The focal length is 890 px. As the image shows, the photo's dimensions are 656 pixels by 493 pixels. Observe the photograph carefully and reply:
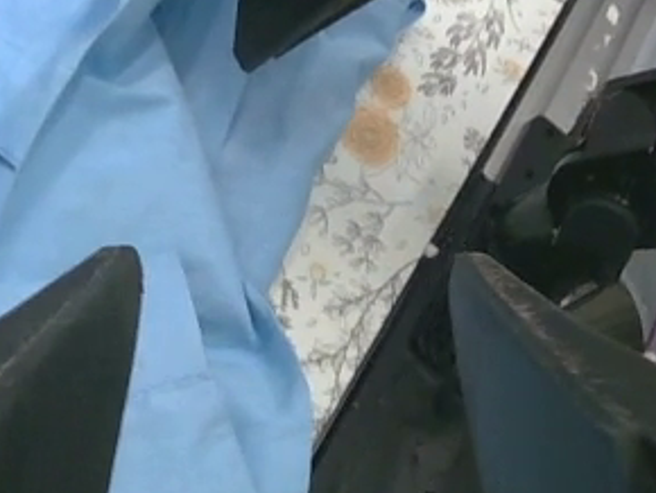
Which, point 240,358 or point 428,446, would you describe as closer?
point 240,358

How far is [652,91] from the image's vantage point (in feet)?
1.404

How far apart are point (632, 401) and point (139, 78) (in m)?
0.377

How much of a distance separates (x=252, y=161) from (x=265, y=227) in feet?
0.115

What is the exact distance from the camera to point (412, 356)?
48.5cm

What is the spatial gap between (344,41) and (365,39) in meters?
0.014

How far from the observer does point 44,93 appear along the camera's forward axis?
1.342 ft

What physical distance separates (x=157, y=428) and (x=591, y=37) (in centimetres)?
44.5

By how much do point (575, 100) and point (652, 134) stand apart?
0.219 metres

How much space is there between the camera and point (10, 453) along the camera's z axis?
86 millimetres

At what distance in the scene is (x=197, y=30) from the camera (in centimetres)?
45.8

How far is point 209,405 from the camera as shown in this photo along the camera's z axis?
14.93 inches

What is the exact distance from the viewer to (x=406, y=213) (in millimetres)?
513

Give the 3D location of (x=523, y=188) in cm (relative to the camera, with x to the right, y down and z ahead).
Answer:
(12.1, -3.6, 55.1)

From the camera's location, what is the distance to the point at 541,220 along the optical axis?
1.583 feet

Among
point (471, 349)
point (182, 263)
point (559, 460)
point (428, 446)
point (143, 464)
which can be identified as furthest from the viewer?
point (428, 446)

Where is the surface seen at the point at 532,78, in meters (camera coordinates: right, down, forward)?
(0.140, -0.116, 0.604)

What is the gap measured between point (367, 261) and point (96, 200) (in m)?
0.156

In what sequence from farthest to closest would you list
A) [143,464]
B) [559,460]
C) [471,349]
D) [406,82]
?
[406,82] → [143,464] → [471,349] → [559,460]

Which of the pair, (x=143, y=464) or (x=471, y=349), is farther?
(x=143, y=464)

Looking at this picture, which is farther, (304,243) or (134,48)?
(304,243)

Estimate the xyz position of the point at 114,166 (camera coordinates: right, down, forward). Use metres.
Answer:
(-0.101, -0.038, 0.414)

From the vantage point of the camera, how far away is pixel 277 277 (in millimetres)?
462
